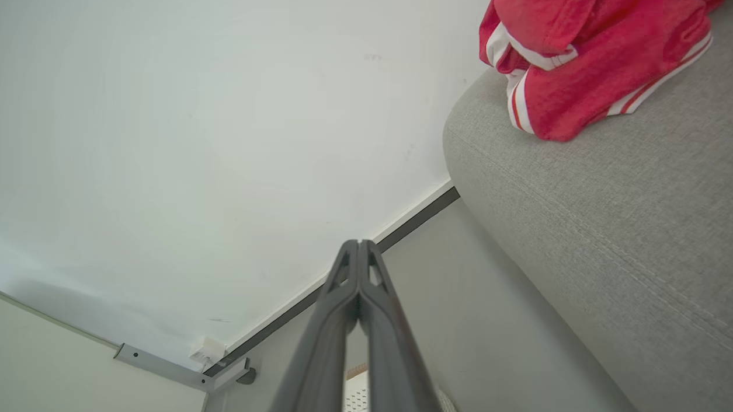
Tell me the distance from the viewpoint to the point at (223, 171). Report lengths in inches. Approx. 27.6 in
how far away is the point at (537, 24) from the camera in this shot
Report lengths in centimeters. Approx. 20.9 cm
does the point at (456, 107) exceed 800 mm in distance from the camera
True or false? False
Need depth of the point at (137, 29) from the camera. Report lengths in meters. Approx. 0.542 m
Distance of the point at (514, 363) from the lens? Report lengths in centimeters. Approx. 45.7 cm
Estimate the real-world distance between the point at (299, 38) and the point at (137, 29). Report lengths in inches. Approx. 12.1 in
